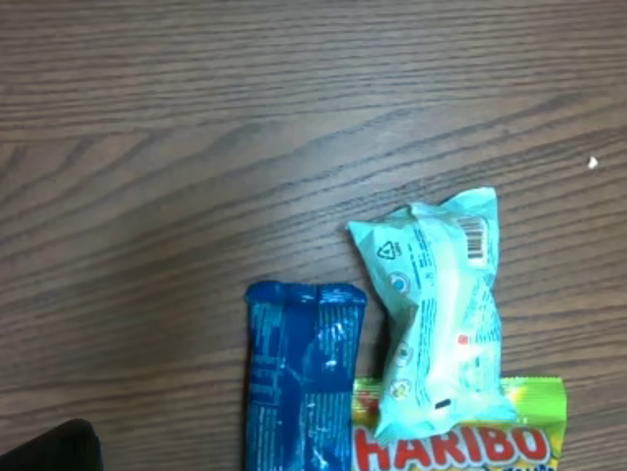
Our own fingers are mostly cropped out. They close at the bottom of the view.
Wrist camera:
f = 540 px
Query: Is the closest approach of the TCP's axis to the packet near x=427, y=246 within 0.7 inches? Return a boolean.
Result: false
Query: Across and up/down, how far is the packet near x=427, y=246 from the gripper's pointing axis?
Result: right by 1.1 inches and down by 1.4 inches
